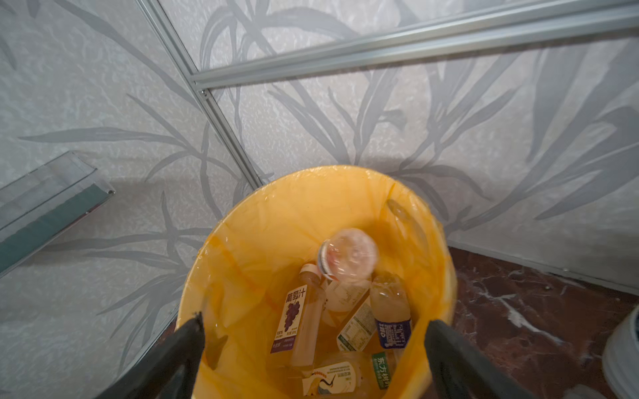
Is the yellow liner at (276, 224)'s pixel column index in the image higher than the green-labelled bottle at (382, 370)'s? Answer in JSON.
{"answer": "no"}
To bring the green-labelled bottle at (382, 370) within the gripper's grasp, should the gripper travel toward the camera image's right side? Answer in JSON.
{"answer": "yes"}
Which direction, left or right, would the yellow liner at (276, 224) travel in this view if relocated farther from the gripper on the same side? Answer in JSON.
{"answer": "left"}
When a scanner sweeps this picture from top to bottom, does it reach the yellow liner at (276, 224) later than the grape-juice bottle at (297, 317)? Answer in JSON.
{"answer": "no"}
